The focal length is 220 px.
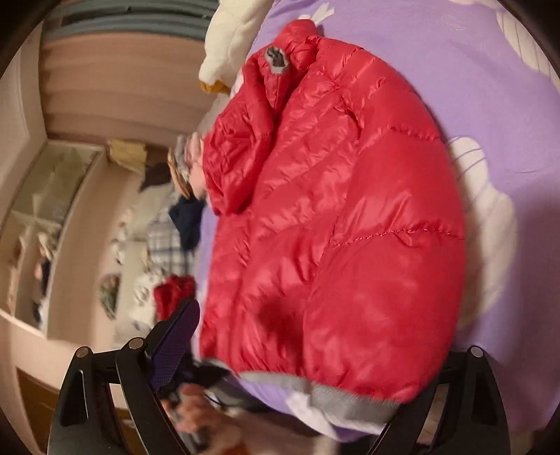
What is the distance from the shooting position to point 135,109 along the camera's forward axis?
1.173 meters

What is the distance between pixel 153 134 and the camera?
4.680 feet

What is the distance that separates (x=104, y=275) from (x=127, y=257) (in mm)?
273

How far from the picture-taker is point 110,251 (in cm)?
127.4

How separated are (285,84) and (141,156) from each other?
5.749 feet

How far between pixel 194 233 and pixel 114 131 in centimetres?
142.2

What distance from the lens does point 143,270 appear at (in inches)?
44.48

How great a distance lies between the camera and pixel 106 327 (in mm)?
1032

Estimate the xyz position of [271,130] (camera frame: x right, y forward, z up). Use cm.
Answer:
(-0.8, 21.8, 12.3)

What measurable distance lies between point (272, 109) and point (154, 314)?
1031 millimetres

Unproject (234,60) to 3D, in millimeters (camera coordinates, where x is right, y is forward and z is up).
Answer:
(-141, 502, 580)

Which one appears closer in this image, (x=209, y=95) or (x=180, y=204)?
(x=180, y=204)

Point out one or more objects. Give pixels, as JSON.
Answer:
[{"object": "jacket", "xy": [333, 217]}]

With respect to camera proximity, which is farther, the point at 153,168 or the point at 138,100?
the point at 153,168

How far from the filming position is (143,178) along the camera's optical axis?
1573mm

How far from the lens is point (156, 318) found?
34.75 inches

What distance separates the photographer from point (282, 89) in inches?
8.16

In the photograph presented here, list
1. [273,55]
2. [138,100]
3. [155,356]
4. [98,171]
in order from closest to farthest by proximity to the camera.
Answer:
[155,356] → [273,55] → [138,100] → [98,171]
